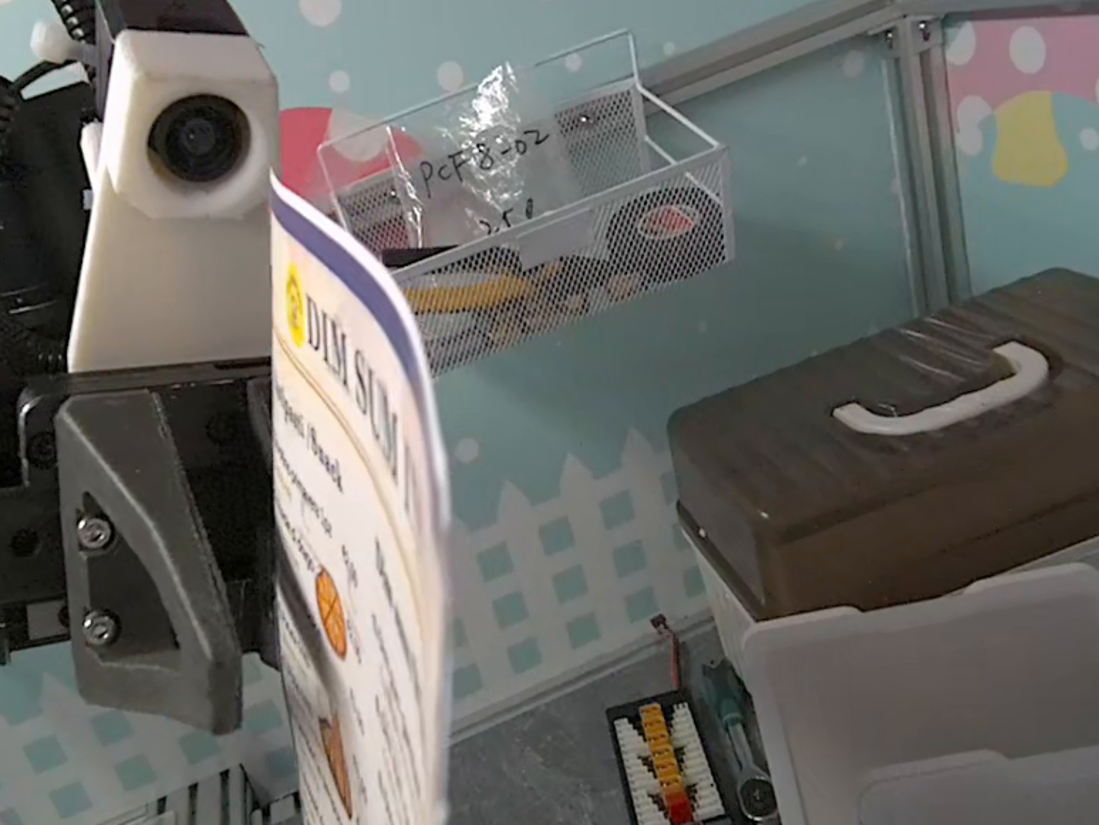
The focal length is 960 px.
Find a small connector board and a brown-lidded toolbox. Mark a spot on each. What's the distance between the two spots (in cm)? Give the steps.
Small connector board: at (674, 775), depth ~ 68.0 cm
Brown-lidded toolbox: at (1034, 427), depth ~ 56.9 cm
Gap across the image ~ 29.9 cm
Depth gap = 68.0 - 56.9 = 11.1 cm
Total distance = sqrt(gap across the image**2 + depth gap**2) = sqrt(29.9**2 + 11.1**2) = 31.9 cm
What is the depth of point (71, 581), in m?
0.198
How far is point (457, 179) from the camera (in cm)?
68.2
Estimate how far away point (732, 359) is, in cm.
84.8
